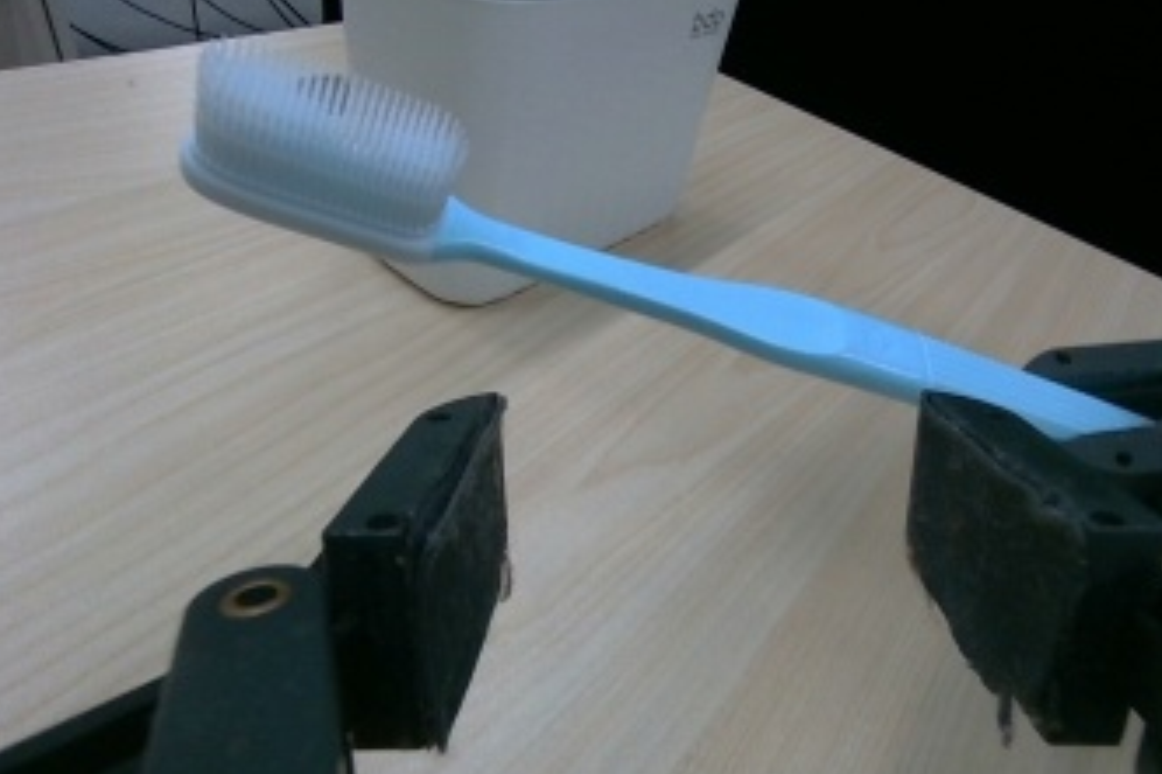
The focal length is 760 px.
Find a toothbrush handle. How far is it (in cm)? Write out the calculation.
Position in the image: (792, 330)
Edges: (783, 362), (802, 295)
Span in the image = √((802 - 783)² + (362 - 295)²) = 70 px
True span ≈ 1.1 cm
Depth = focal length × true span / span in the image = 760 × 1.1 / 70 = 11.9 cm
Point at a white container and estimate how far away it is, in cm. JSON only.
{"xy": [565, 57], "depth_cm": 23.1}
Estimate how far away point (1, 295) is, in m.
0.237
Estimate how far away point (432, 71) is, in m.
0.221
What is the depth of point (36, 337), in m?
0.228
